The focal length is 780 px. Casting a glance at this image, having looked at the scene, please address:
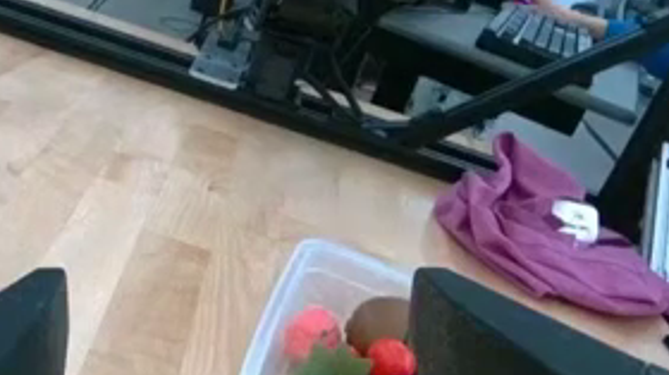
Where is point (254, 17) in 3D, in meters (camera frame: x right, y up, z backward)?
(-0.080, 0.167, -0.760)

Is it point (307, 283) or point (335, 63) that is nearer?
point (307, 283)

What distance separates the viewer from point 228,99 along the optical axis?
0.736 metres

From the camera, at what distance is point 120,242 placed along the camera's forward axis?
0.469 meters

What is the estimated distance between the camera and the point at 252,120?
73.3 cm

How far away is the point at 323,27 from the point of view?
0.747 metres

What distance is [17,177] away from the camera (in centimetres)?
48.7

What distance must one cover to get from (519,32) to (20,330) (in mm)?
1076

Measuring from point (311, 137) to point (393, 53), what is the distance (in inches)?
14.15

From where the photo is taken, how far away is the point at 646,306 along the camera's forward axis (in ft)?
2.019

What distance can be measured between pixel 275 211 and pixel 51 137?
0.178 m

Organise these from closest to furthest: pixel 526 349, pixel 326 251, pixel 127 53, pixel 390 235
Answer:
1. pixel 526 349
2. pixel 326 251
3. pixel 390 235
4. pixel 127 53

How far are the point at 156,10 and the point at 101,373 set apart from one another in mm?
2993

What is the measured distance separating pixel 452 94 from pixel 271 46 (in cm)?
39.8

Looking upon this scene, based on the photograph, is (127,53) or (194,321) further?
(127,53)

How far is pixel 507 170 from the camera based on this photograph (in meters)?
0.695

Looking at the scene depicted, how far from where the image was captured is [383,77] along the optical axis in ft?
3.597

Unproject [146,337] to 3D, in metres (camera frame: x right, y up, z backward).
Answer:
(-0.099, -0.080, -0.401)

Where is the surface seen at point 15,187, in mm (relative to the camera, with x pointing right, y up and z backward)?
(-207, 0, -477)

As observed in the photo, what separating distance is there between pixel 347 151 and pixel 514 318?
66.1 centimetres

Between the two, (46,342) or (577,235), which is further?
(577,235)

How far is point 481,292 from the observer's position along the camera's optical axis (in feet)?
0.330

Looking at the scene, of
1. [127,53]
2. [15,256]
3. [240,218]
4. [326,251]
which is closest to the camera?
[15,256]
